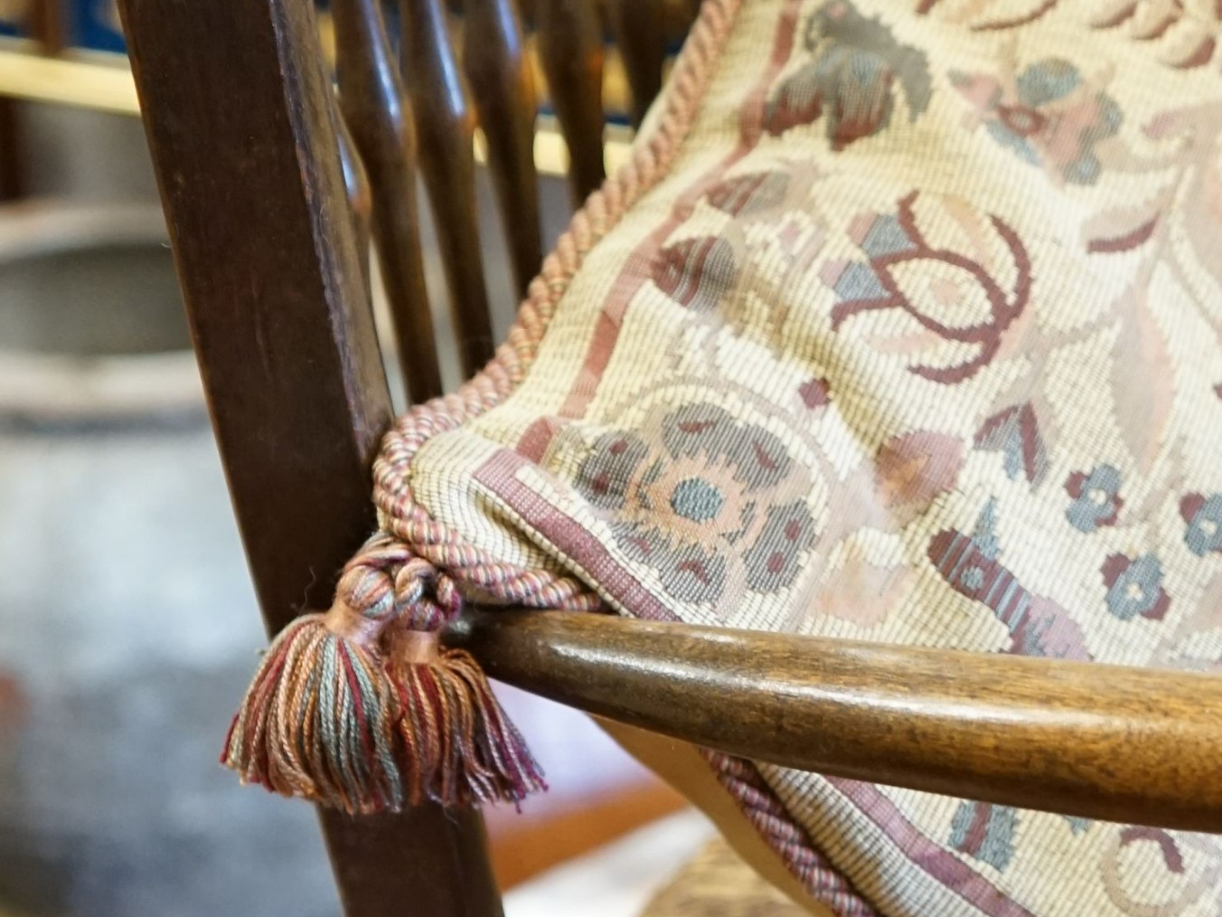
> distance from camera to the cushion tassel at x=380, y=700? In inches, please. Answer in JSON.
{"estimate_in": 34.4}
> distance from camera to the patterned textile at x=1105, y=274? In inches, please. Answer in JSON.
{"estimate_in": 38.8}
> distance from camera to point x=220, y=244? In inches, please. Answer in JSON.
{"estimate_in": 35.3}
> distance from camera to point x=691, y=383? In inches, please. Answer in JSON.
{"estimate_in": 36.3}
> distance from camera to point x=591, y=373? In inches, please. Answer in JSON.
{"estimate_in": 36.2}
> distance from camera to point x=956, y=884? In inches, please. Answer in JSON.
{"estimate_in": 36.9}
